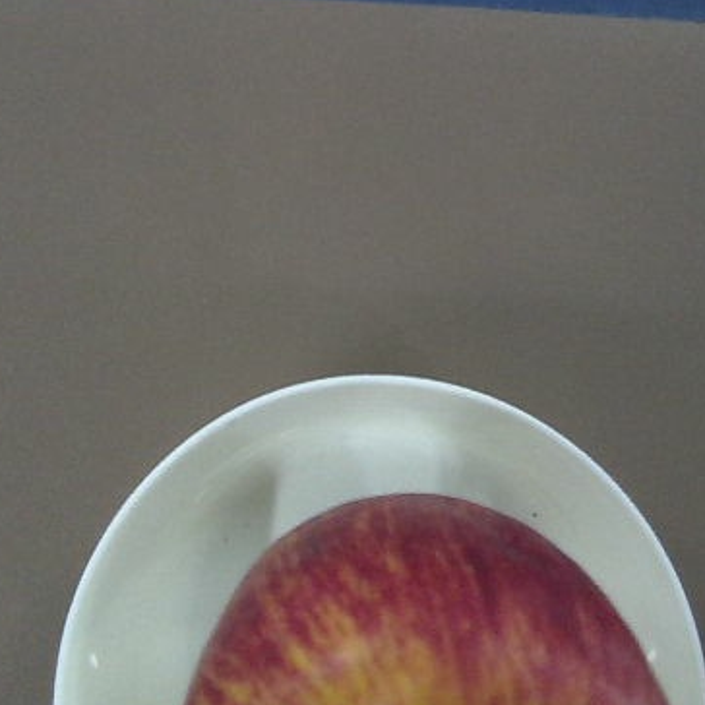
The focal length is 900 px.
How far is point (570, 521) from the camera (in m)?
0.193
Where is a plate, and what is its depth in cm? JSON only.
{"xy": [318, 444], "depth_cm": 19.9}
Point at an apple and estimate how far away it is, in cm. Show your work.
Position in the image: (401, 609)
Endpoints: (225, 609), (614, 609)
Size in the image = 614 - 225 = 389 px
True size: about 7.1 cm
Distance from the camera = focal length * true size / size in the image = 900 * 7.1 / 389 = 16.4 cm
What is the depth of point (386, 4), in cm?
23.4
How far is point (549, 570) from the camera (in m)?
0.164
